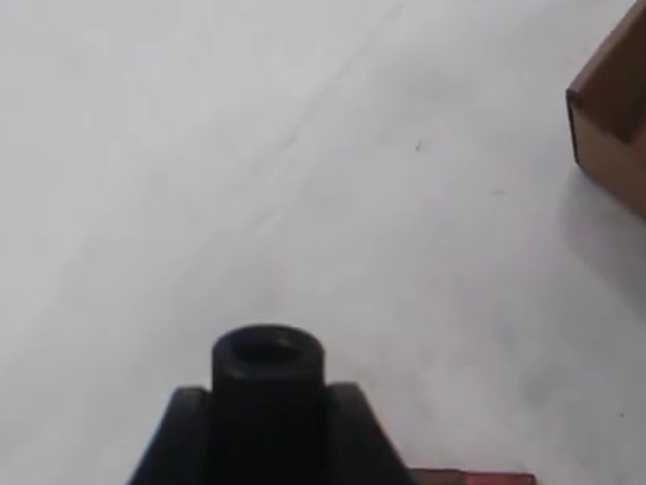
Tell me how far into the scene the surface at (x=219, y=157) sits, measured from the camera. Give it in m. Answer in JSON.
=> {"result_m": 0.398}
What distance is there between the surface at (x=588, y=306) and the surface at (x=137, y=298)? Give it in m. Answer in JSON.
=> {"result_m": 0.202}
camera to the surface at (x=588, y=306) distance pls
Give it in m. Answer in JSON.
=> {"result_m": 0.310}
What's the camera's distance to the surface at (x=5, y=229)? Give it in m. Answer in JSON.
=> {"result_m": 0.430}
How far does the camera sit from the surface at (x=493, y=244)? Give it in m. Answer in JSON.
=> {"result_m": 0.335}
